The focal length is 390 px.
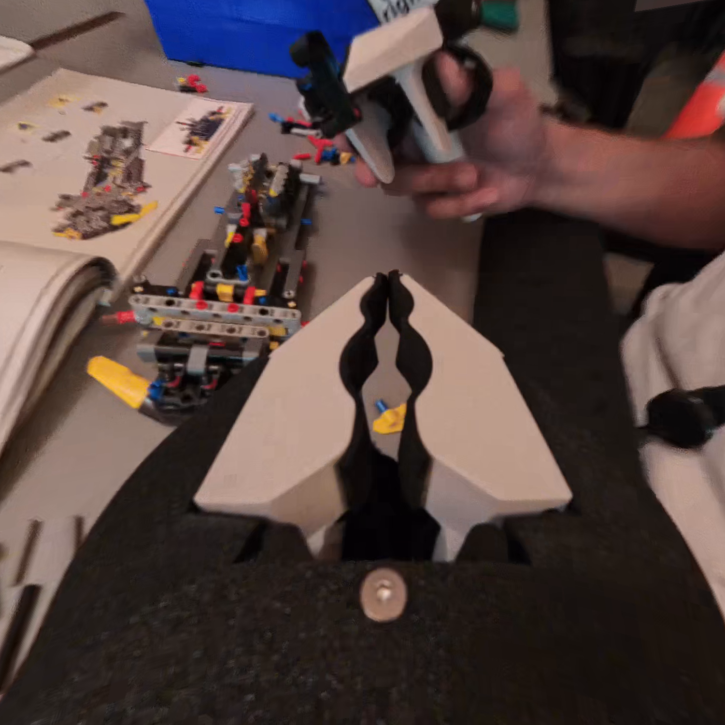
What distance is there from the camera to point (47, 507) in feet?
0.61

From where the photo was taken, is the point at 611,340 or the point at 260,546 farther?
the point at 611,340

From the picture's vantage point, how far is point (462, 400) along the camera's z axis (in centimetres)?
8.4

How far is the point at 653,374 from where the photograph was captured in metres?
0.25

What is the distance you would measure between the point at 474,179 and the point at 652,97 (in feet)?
10.87

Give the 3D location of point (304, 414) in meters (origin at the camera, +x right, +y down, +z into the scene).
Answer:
(-0.012, 0.010, 0.083)

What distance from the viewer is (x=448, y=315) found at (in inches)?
4.29

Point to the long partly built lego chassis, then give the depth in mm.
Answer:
[237,276], 227 mm

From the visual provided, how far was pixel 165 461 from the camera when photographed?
2.98 inches

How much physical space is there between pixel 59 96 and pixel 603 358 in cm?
51.1

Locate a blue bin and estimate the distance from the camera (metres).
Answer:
(237, 10), 0.380 metres

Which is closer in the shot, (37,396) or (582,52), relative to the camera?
(37,396)

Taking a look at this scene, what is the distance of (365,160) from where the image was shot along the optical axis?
0.19 m

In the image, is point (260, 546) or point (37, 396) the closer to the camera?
point (260, 546)

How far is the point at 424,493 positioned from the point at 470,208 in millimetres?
213

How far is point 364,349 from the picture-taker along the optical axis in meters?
0.10

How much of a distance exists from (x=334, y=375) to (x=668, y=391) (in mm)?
212

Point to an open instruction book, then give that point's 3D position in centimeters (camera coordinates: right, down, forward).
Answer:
(77,161), at (-22.6, -16.2, 31.1)

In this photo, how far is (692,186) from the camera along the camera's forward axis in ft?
0.90

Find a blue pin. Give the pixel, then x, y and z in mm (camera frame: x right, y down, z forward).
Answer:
[381,407], at (12, 24, 222)

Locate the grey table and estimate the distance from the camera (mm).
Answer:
(377, 241), 301 mm

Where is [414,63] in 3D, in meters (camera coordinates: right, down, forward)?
(0.022, -0.125, 0.148)
